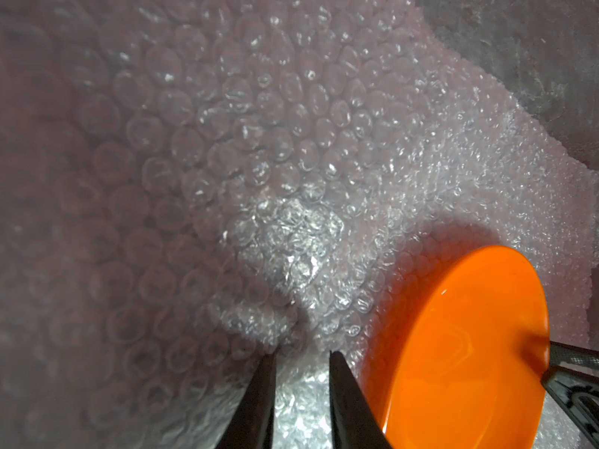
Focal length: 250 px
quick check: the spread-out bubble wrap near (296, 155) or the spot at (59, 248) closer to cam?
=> I'd say the spot at (59, 248).
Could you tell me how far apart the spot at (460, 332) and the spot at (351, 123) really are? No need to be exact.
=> roughly 5 inches
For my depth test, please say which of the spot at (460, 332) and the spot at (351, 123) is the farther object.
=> The spot at (460, 332) is farther.
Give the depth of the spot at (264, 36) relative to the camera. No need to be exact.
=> Roughly 4 inches from the viewpoint.
